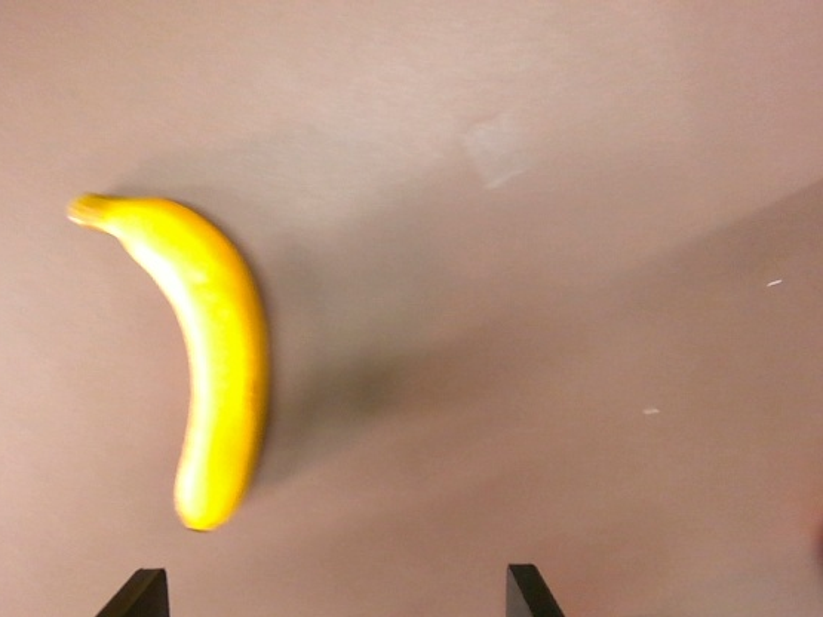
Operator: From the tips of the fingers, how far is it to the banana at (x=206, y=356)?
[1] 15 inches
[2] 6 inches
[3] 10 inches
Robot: [2] 6 inches
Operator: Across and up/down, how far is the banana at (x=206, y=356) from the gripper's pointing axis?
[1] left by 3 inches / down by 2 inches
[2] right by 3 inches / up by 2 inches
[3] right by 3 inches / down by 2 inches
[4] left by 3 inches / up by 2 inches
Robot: [4] left by 3 inches / up by 2 inches
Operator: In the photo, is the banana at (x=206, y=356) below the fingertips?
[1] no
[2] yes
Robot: [1] no
